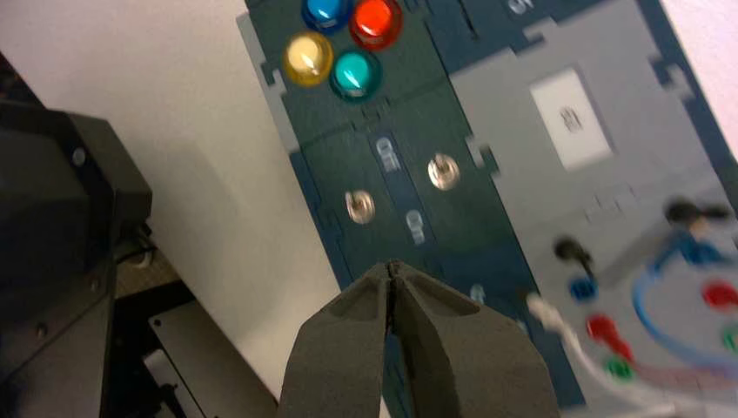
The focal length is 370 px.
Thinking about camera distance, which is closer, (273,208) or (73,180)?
(73,180)

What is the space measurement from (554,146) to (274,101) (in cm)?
17.1

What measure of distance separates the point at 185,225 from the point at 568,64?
0.34m

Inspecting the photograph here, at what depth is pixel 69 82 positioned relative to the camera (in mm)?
395

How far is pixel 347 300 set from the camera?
0.10 metres

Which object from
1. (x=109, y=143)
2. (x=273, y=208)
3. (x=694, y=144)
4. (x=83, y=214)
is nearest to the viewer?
(x=694, y=144)

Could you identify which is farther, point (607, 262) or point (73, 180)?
point (73, 180)

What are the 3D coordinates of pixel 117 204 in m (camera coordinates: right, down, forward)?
(-0.156, -0.004, 0.234)

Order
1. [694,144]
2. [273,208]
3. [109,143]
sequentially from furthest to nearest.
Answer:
[273,208]
[109,143]
[694,144]

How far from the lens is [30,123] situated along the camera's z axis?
23.0cm

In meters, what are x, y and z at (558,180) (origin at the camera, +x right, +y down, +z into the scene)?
(0.106, -0.017, 0.201)

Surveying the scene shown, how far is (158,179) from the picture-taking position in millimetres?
370

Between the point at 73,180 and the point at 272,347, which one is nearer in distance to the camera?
the point at 73,180

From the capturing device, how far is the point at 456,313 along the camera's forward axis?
92mm

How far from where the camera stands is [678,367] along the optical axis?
0.621 ft

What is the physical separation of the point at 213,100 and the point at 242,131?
0.143ft

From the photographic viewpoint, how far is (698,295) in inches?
7.34

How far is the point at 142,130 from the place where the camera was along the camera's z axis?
1.223 ft

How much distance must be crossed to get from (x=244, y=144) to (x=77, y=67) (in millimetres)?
222

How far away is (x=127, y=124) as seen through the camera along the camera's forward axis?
378 millimetres

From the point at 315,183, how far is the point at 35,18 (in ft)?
1.37

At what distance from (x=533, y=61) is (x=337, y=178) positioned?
0.426 feet

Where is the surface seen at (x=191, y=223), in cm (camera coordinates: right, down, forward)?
(-16.9, 1.2, 36.2)
